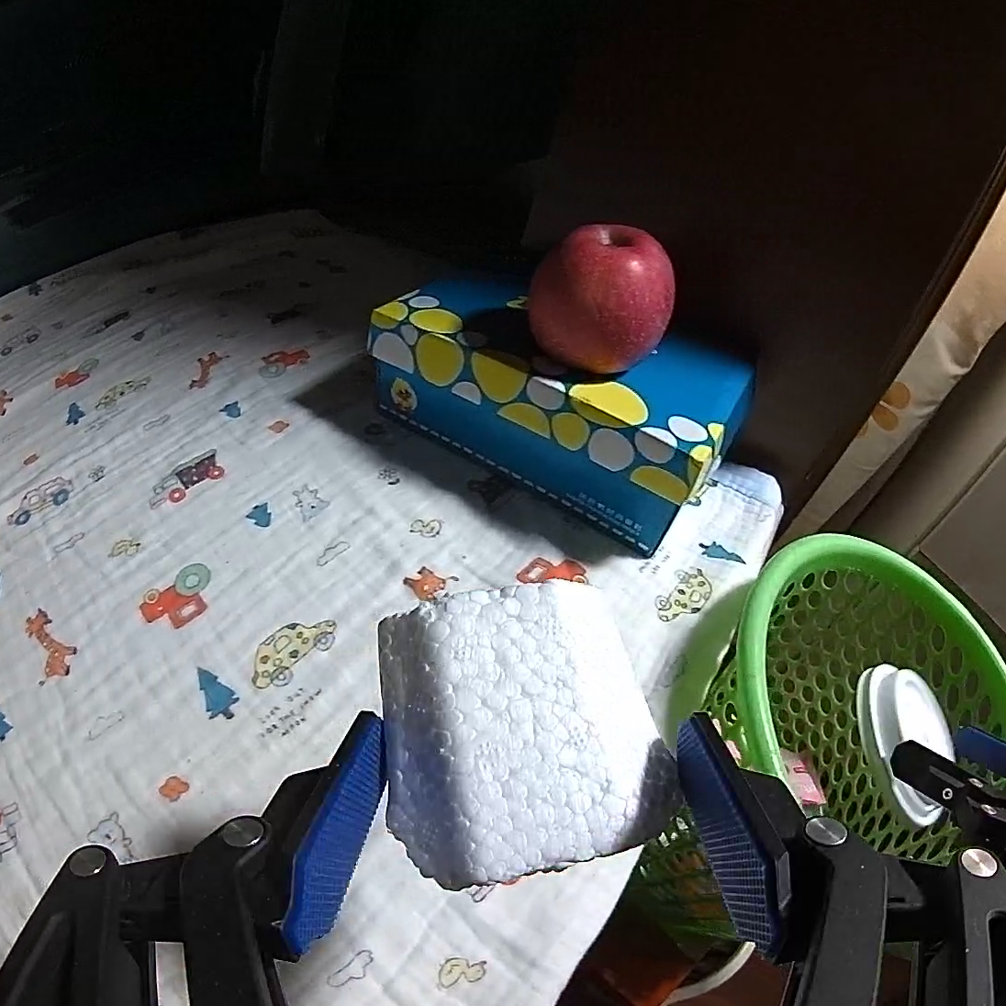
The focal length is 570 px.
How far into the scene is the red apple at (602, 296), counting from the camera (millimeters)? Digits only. 259
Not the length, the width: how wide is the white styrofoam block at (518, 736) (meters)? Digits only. 0.055
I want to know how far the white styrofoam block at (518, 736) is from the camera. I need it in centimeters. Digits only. 10.6
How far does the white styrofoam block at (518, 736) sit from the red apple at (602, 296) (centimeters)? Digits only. 23.5
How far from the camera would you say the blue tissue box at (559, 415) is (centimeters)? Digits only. 29.6
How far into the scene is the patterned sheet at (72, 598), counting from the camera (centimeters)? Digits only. 23.9
